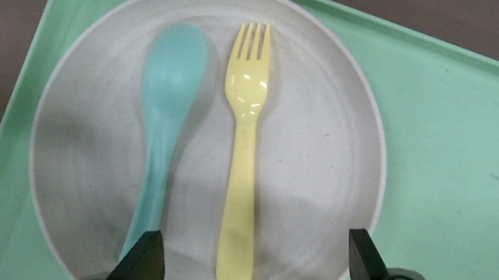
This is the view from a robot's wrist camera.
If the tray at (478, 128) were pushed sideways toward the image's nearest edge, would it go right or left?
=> right
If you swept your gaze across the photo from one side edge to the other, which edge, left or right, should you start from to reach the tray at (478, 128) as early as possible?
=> right
